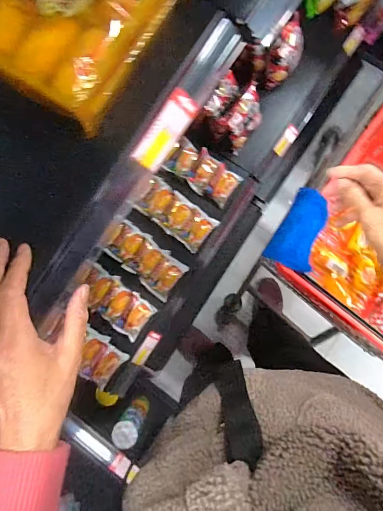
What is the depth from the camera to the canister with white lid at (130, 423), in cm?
103.9
